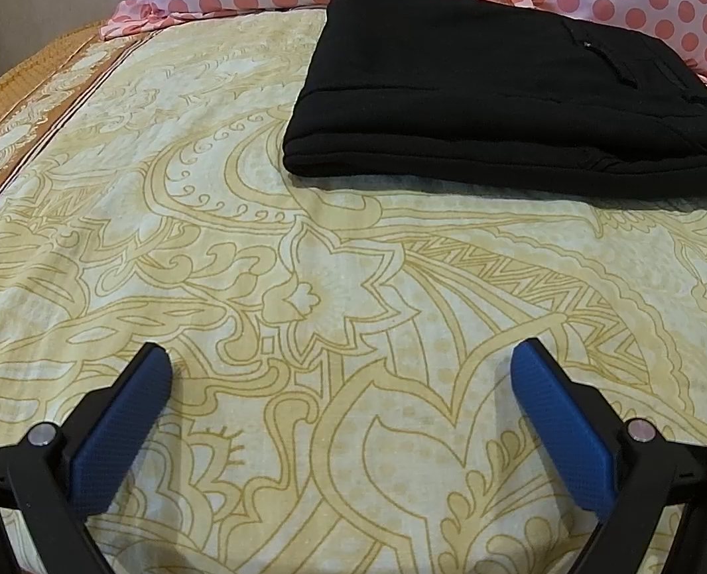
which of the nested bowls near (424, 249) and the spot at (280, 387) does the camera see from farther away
No nested bowls in view.
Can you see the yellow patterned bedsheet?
Yes.
